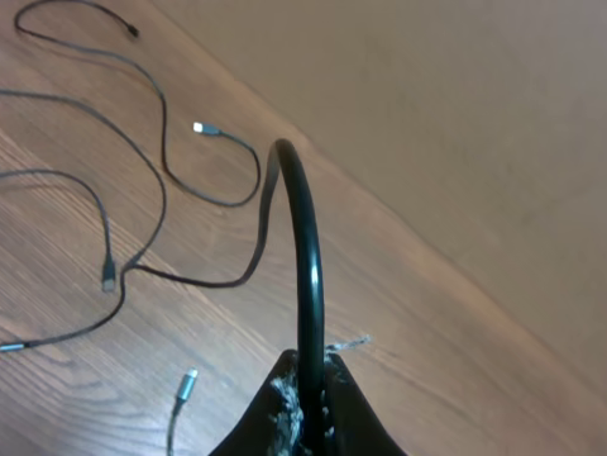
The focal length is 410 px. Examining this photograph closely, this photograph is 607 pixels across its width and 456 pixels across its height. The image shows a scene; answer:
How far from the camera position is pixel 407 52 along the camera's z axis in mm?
610

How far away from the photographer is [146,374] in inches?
19.84

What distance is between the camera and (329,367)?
0.083 m

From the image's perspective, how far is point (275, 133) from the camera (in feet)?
2.526

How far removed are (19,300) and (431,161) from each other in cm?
63.0

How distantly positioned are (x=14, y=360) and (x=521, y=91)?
2.351ft

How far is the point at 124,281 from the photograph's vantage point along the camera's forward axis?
1.768 ft

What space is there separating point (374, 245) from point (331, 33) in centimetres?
36.9

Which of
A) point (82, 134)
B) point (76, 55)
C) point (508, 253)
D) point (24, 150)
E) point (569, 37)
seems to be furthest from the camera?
point (508, 253)

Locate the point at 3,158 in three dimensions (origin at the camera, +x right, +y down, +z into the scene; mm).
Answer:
(-387, -89, 537)

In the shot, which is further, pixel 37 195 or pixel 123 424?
pixel 37 195

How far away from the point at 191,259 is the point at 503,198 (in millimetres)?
520

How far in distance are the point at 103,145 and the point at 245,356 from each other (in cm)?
36.8

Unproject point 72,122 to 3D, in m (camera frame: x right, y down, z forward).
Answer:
(-0.333, -0.153, 0.600)

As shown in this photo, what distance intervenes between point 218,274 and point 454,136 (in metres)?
0.432

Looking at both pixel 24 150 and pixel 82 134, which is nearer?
pixel 24 150

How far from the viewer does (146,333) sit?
524 mm

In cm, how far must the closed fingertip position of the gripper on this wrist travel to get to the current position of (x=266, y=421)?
3.4

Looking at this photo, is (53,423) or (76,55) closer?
(53,423)

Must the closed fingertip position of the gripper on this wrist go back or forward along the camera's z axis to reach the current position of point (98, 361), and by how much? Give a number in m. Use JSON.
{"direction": "forward", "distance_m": 0.393}

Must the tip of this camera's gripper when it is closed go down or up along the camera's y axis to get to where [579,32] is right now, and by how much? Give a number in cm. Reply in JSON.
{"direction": "up", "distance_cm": 27.5}

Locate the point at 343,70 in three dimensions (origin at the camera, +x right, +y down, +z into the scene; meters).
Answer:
(0.066, -0.261, 0.678)

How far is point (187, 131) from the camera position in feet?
2.243

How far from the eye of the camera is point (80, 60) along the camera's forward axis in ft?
2.132

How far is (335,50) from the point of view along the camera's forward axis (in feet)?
2.170

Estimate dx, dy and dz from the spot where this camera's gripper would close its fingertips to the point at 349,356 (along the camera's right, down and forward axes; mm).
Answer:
(70, 167, 545)

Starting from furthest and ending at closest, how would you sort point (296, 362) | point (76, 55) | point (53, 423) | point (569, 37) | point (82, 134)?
point (76, 55) > point (82, 134) > point (569, 37) > point (53, 423) > point (296, 362)
